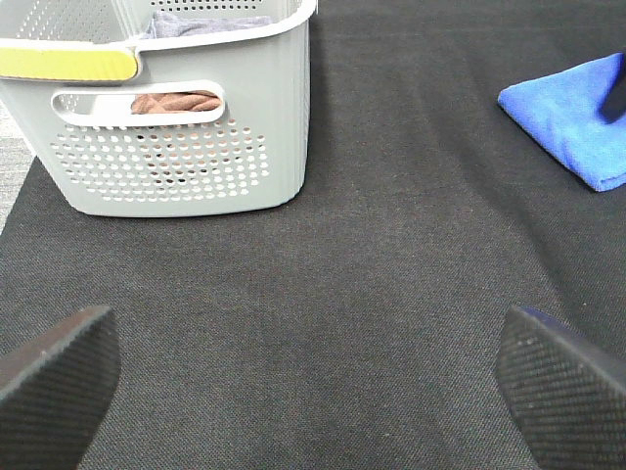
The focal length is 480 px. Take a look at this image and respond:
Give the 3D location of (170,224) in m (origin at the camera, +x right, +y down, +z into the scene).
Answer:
(-0.134, 0.011, 0.459)

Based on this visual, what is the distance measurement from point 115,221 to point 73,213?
0.04m

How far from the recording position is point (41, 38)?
0.47m

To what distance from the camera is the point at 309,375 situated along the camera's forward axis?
0.36 meters

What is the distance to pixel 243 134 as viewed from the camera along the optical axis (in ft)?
1.24

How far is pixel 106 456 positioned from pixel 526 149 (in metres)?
0.47

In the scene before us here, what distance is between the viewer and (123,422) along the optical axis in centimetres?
34.2

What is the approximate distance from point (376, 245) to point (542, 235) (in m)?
0.15

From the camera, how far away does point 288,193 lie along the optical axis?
1.489 ft

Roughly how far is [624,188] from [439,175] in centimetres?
17.4

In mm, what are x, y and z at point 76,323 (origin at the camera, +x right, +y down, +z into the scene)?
(-50, 23, 104)

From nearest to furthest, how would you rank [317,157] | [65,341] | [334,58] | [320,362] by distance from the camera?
1. [65,341]
2. [320,362]
3. [317,157]
4. [334,58]

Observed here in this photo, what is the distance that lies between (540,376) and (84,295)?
39.2 cm

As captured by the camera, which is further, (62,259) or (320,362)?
(62,259)

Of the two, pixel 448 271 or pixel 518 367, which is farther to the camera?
pixel 448 271

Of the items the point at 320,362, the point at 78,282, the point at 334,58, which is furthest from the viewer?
the point at 334,58

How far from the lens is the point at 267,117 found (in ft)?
1.21

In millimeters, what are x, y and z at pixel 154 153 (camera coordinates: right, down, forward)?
(-125, -48, 385)

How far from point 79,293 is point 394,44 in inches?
19.30

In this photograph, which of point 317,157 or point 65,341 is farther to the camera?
point 317,157

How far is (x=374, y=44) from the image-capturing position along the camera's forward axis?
0.66 metres

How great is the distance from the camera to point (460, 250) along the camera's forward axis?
0.43 m

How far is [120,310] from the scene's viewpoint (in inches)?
15.80
